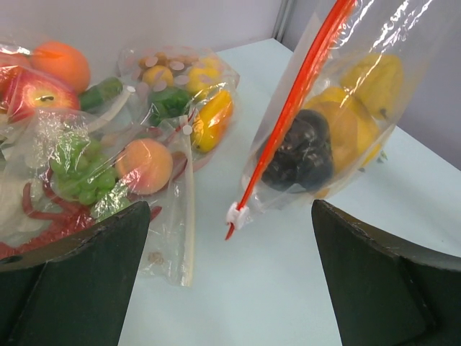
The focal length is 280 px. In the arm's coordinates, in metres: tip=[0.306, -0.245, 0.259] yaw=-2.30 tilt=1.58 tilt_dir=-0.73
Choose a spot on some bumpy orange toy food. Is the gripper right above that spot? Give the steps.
Bumpy orange toy food: pixel (55, 58)
Going straight down, the gripper lands at: (195, 322)
Gap right in the image ≈ -0.223 m
Gap up in the image ≈ 0.281 m
Image right, in the arm's axes = (cos(yaw), sin(yaw)) = (cos(-2.30), sin(-2.30)) = (-0.666, -0.746)
Image up, in the arm's axes = (-sin(yaw), cos(yaw)) = (0.746, -0.666)
Move = gap right × image right + gap up × image up = -0.223 × (-0.666, -0.746) + 0.281 × (0.746, -0.666) = (0.358, -0.021) m
Goal = tip + move = (0.306, -0.245) + (0.358, -0.021) = (0.664, -0.266) m
Distance to move = √(0.358² + (-0.021)²) = 0.359 m
Lined up (within 0.02 m)? 0.359 ≥ 0.02, so no
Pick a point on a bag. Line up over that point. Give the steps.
Bag: pixel (181, 81)
Going straight down, the gripper lands at: (195, 322)
Gap right in the image ≈ -0.060 m
Gap up in the image ≈ 0.364 m
Image right, in the arm's axes = (cos(yaw), sin(yaw)) = (cos(-2.30), sin(-2.30)) = (-0.666, -0.746)
Image up, in the arm's axes = (-sin(yaw), cos(yaw)) = (0.746, -0.666)
Move = gap right × image right + gap up × image up = -0.060 × (-0.666, -0.746) + 0.364 × (0.746, -0.666) = (0.312, -0.198) m
Goal = tip + move = (0.306, -0.245) + (0.312, -0.198) = (0.618, -0.443) m
Distance to move = √(0.312² + (-0.198)²) = 0.370 m
Lined up already (within 0.02 m)? 0.370 ≥ 0.02, so no
